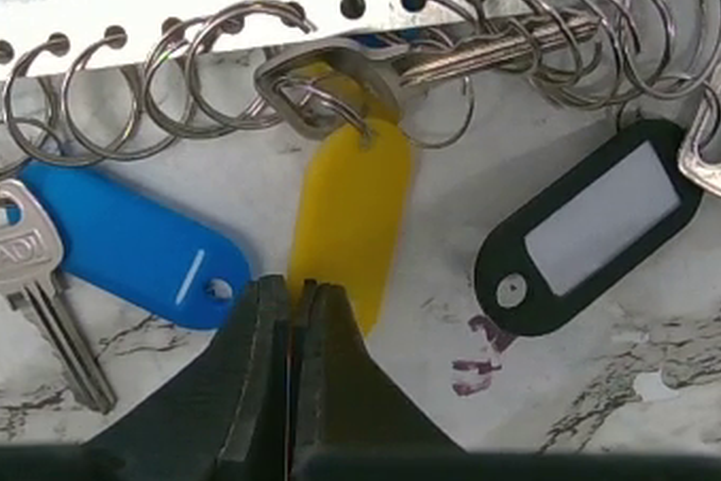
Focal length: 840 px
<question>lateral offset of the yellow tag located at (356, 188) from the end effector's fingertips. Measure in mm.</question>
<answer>Roughly 10 mm right.</answer>
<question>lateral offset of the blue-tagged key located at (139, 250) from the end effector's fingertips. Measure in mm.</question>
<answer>Roughly 30 mm left.</answer>
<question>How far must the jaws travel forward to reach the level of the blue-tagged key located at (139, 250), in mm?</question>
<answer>12 mm or so.</answer>
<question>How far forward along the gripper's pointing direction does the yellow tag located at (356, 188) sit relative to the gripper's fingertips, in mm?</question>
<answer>The yellow tag located at (356, 188): 14 mm.</answer>
